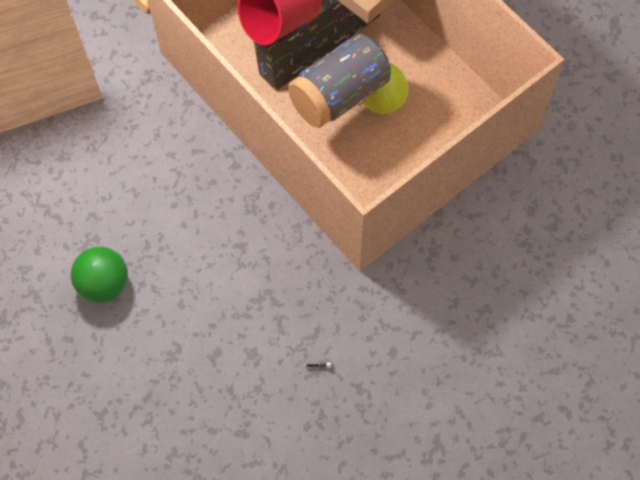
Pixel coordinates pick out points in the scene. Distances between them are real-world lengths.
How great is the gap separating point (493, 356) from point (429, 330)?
8.0cm

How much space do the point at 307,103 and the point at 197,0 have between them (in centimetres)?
23.3

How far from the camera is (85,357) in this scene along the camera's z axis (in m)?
1.326

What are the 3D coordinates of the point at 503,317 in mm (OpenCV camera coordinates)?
(218, 92, 1341)

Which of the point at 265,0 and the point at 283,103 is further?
the point at 283,103

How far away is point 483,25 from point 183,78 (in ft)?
1.286

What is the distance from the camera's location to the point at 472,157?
1325 mm

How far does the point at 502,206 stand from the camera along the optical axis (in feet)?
4.581

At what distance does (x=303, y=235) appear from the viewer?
1.383 metres

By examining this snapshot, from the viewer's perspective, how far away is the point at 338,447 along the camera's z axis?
1.284 meters

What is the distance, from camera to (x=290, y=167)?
1322 mm

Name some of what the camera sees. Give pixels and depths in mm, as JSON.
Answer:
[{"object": "ball", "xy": [99, 274], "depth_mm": 1297}]

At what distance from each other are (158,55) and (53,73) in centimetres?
16.5

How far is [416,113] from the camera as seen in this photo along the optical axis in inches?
56.82

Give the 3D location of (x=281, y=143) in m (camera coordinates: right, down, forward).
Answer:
(-0.044, -0.110, 1.289)

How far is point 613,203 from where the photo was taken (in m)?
1.397

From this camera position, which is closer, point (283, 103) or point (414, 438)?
point (414, 438)
